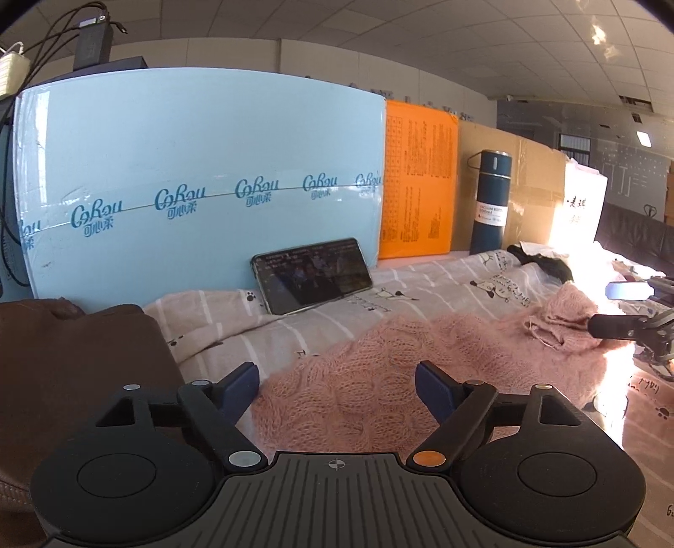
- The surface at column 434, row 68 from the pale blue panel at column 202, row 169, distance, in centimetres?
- 526.5 cm
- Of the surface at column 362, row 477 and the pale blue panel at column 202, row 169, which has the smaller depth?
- The surface at column 362, row 477
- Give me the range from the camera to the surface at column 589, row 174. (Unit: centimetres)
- 68.8 cm
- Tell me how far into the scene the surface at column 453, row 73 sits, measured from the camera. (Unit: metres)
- 4.004 m
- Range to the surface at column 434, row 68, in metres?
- 3.930 m
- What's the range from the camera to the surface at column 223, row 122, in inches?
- 10.9 in
